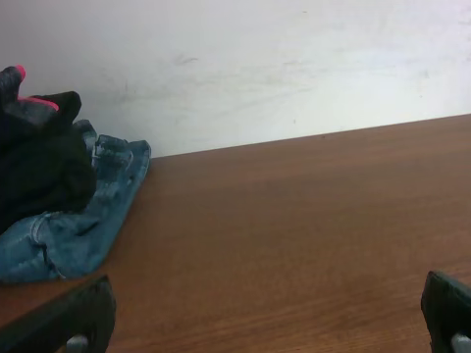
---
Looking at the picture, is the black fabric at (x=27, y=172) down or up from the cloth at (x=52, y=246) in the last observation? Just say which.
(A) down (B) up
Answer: B
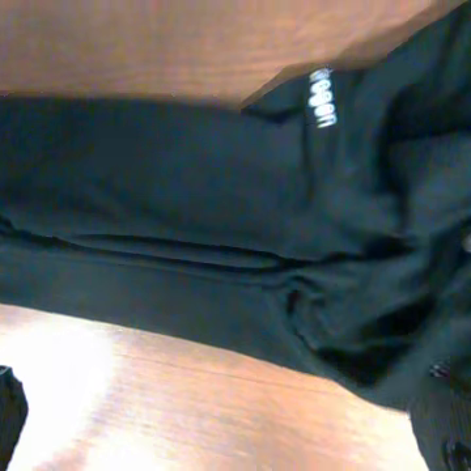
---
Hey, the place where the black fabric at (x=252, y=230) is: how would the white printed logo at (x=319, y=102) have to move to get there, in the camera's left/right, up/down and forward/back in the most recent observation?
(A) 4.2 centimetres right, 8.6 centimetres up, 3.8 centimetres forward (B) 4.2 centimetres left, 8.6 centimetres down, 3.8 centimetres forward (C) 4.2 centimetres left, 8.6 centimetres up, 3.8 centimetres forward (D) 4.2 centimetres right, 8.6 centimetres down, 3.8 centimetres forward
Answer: B
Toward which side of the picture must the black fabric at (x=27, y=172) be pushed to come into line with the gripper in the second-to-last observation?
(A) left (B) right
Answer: B
